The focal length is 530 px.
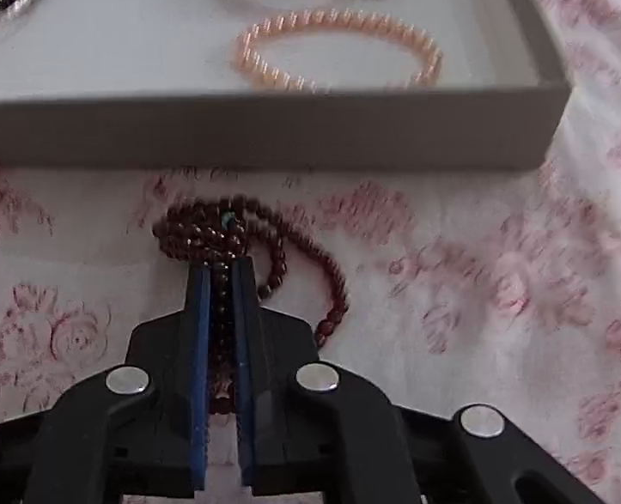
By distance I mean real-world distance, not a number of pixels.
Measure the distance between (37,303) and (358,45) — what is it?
0.464ft

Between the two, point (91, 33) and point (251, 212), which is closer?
point (251, 212)

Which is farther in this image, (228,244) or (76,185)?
(76,185)

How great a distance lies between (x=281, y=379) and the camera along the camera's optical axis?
0.280ft

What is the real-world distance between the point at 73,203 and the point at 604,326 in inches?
6.36

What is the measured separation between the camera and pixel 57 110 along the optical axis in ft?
0.44

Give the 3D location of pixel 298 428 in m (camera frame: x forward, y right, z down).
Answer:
(0.077, -0.001, 0.027)

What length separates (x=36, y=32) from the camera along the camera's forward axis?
200 mm

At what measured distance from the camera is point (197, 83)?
0.18 metres

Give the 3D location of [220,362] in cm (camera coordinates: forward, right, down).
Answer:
(11.7, -1.9, 2.5)

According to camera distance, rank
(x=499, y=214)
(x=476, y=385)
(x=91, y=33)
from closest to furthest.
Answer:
(x=476, y=385) → (x=499, y=214) → (x=91, y=33)

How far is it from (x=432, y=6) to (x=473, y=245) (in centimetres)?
10.9

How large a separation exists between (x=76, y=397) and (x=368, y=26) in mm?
168

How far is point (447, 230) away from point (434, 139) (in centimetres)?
2.6

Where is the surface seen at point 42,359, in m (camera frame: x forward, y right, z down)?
(0.130, -0.071, 0.032)

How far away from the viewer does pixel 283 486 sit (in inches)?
2.84

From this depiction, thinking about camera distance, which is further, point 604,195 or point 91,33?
point 91,33

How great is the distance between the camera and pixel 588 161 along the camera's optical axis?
15.6cm

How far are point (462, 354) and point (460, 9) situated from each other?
14.0cm

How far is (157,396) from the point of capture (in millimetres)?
79

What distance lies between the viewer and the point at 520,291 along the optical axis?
137 millimetres

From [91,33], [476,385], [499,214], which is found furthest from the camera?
[91,33]

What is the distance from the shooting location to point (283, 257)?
0.471 ft
